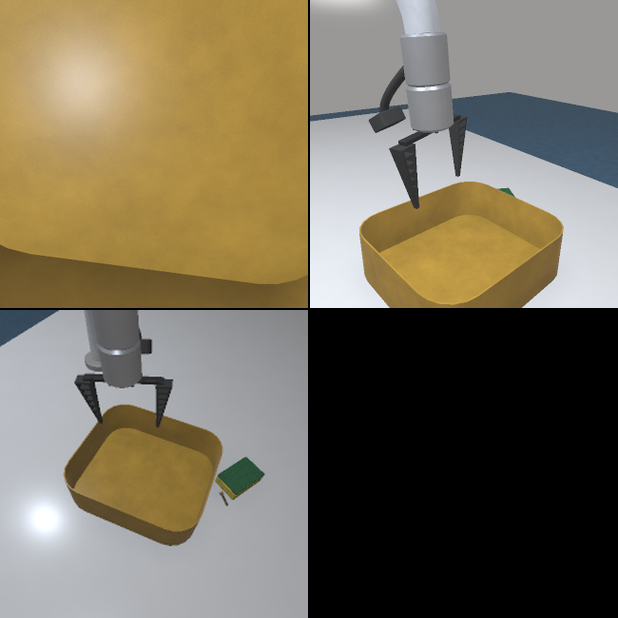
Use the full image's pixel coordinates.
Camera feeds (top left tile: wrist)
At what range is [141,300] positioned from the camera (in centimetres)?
29.2

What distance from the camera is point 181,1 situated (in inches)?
8.99

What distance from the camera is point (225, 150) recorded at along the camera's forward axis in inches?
10.77

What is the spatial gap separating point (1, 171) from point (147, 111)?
100 millimetres

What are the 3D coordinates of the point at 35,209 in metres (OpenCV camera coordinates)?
(-0.079, 0.037, 0.288)

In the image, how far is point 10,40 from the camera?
9.21 inches

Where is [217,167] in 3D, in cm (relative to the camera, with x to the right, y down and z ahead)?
(4.2, 0.9, 27.9)

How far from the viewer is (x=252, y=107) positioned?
260mm

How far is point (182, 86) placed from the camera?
0.251m

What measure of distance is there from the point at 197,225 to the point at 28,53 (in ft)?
0.522

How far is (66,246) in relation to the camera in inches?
11.96

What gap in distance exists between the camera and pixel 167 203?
0.291m

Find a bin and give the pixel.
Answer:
(173, 152)

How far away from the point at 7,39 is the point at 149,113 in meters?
0.089
